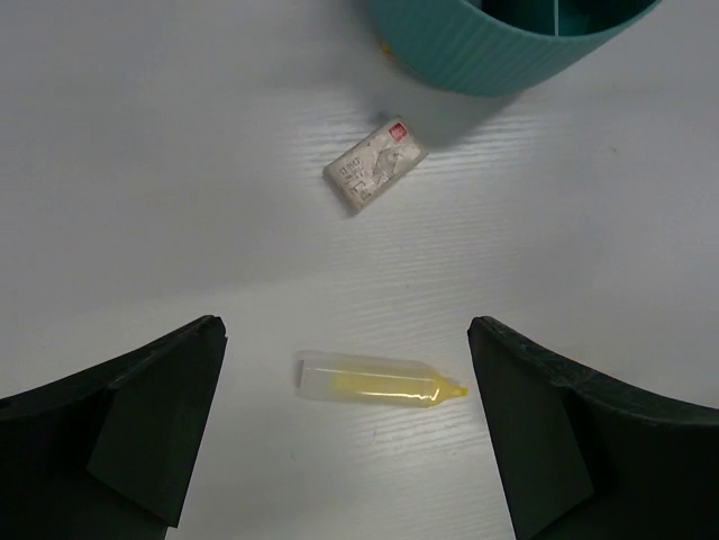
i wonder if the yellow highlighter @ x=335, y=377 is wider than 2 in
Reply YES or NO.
NO
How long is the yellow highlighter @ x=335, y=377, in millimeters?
101 mm
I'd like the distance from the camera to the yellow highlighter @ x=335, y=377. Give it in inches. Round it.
10 in
